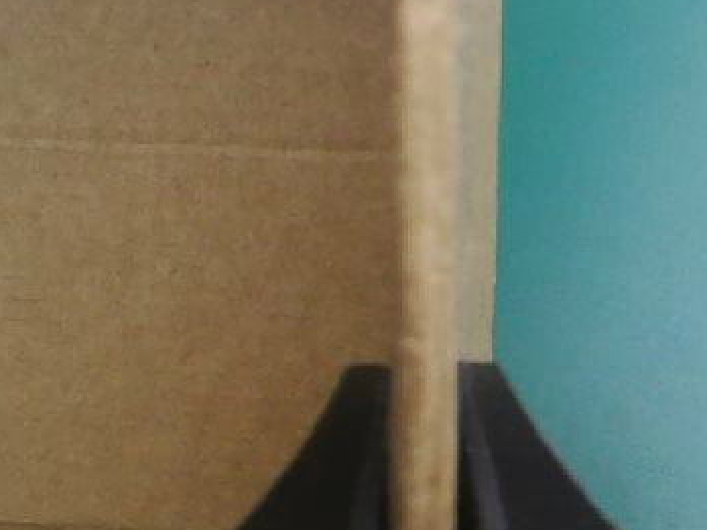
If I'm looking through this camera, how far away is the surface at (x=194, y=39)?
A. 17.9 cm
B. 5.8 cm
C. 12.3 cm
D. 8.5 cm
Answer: A.
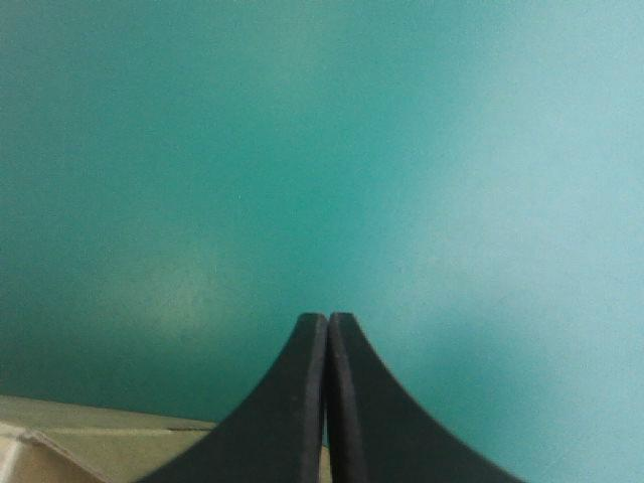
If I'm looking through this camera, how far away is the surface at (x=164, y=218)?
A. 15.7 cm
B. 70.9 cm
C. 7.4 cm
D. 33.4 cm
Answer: D.
